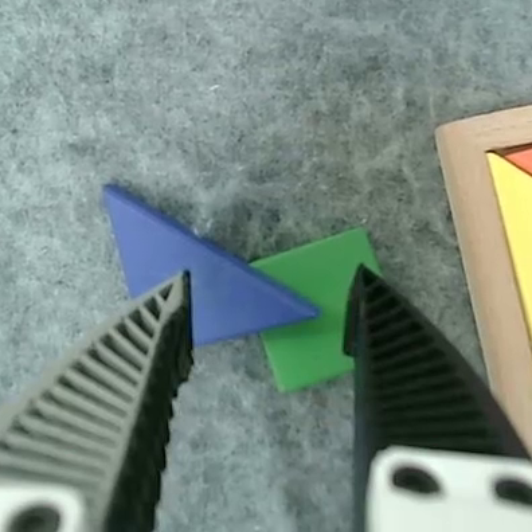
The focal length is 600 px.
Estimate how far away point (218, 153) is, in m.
0.175
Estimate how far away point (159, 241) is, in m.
0.160
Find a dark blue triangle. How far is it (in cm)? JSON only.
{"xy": [238, 302], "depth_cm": 15.3}
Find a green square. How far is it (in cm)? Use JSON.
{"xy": [304, 351], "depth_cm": 16.0}
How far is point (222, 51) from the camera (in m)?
0.178
